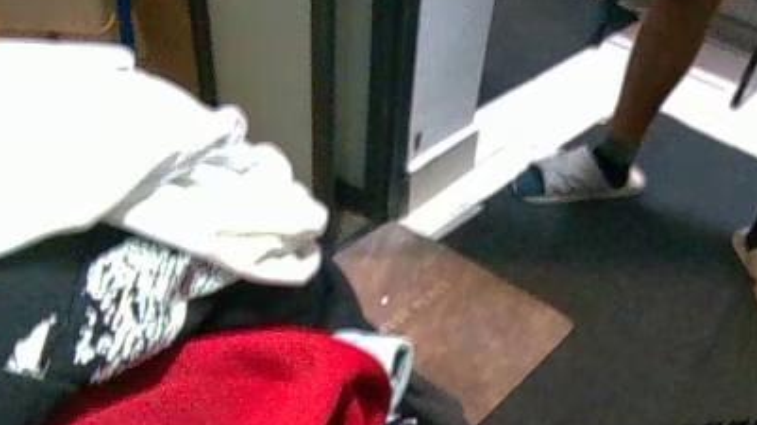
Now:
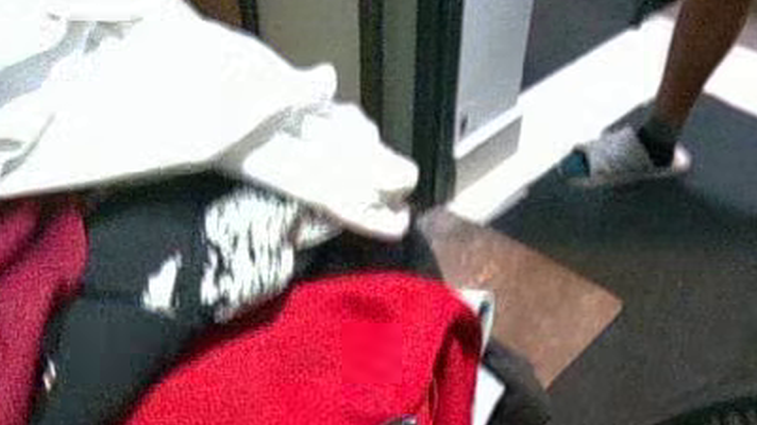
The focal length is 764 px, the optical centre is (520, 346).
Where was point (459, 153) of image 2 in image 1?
[413, 169]
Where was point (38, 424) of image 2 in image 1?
out of view
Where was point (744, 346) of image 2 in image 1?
[692, 369]
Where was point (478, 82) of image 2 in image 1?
[433, 97]
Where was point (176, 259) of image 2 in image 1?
[50, 319]
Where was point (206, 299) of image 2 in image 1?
[80, 359]
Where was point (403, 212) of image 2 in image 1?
[312, 255]
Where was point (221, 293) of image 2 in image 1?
[98, 353]
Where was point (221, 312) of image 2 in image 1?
[97, 373]
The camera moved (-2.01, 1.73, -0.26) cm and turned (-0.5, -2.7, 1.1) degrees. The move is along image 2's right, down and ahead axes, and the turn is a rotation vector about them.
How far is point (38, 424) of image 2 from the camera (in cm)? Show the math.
Same point in image 1: out of view, so can't triangulate
Depth by eye ≈ 17.4 cm
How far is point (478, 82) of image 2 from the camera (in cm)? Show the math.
Same point in image 1: (433, 97)
Lens distortion: small
Without the rotation = (433, 97) rotated by (0.5, 2.7, -1.1) degrees = (464, 92)
Shift in x = 464 − 478 = -14 px
Pixels from centre = 464 − 520 = -56 px
Depth = (focal length × move right − pixels from centre × move ahead) ÷ shift = (764 × (-2.01) − (-56) × (-0.26)) ÷ (-14) = (-1535.64 − 14.56) ÷ (-14) = -1550.2 ÷ (-14) = 110.7 cm
